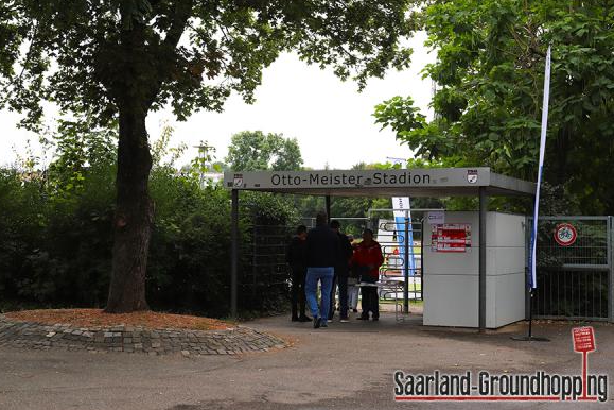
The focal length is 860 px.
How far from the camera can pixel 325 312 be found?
630 inches

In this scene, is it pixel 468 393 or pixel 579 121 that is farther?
pixel 579 121

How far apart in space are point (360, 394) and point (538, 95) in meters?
12.4

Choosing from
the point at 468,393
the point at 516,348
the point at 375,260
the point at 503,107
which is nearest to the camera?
the point at 468,393

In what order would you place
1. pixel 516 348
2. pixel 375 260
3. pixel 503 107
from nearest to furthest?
pixel 516 348 < pixel 375 260 < pixel 503 107

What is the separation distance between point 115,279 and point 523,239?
338 inches

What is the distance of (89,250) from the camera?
17.1 m

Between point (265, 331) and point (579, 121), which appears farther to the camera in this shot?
point (579, 121)

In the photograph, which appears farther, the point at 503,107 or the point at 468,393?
the point at 503,107

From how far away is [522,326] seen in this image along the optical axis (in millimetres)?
16731

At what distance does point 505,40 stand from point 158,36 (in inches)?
393

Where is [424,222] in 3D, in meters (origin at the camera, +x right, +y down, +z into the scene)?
(2.17, 0.32, 15.79)

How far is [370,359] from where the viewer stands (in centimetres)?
1196

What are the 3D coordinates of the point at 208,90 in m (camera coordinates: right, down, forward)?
(-2.07, -2.39, 17.96)

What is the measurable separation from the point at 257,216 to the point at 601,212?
9022 mm

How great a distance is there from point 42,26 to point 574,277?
1158cm

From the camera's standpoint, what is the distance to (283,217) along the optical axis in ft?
63.9

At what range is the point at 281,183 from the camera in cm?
1603

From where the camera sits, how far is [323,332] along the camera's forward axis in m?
15.1

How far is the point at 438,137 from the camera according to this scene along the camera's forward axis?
2166cm

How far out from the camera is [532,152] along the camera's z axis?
62.4 ft

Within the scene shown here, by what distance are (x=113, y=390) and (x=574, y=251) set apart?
11.4 metres

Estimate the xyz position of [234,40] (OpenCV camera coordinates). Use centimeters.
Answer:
(-144, -328, 1718)
